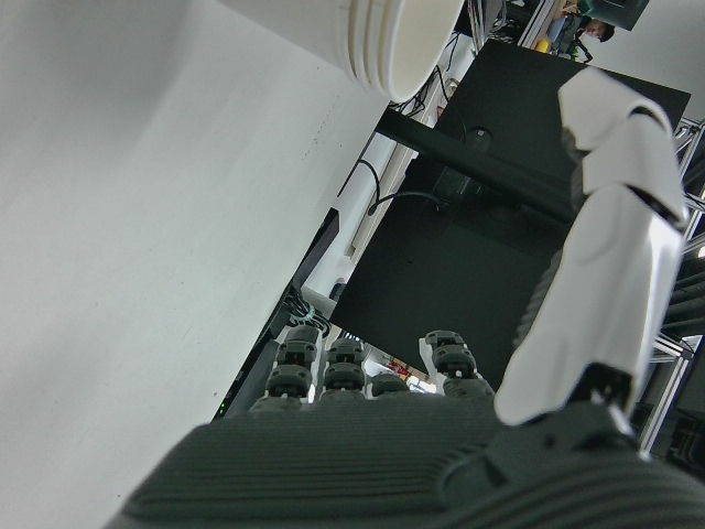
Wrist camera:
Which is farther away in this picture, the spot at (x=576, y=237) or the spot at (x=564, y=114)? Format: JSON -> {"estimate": "spot at (x=564, y=114)"}
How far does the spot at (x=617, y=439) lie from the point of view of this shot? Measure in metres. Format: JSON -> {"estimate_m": 0.075}
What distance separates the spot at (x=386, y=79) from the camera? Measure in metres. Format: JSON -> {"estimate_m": 0.184}
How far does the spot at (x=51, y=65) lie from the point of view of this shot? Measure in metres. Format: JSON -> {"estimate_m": 0.200}
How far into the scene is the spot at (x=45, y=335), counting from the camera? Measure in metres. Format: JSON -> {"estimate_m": 0.265}
